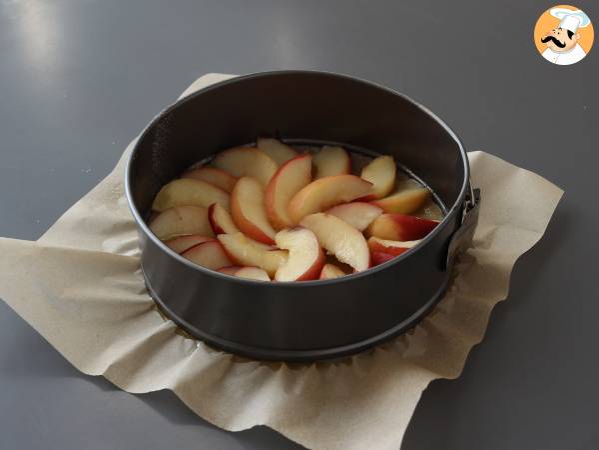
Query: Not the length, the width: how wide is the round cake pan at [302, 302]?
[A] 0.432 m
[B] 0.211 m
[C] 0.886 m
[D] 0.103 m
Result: [B] 0.211 m
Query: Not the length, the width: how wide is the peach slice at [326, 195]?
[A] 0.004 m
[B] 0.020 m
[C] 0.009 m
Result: [B] 0.020 m
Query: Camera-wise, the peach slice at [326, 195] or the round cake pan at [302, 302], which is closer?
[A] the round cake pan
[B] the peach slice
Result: [A] the round cake pan
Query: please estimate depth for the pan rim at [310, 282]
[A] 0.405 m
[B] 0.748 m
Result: [B] 0.748 m
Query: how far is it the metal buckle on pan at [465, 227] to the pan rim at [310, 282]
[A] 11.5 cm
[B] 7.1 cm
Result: [A] 11.5 cm
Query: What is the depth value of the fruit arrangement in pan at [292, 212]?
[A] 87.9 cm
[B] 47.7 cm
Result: [A] 87.9 cm
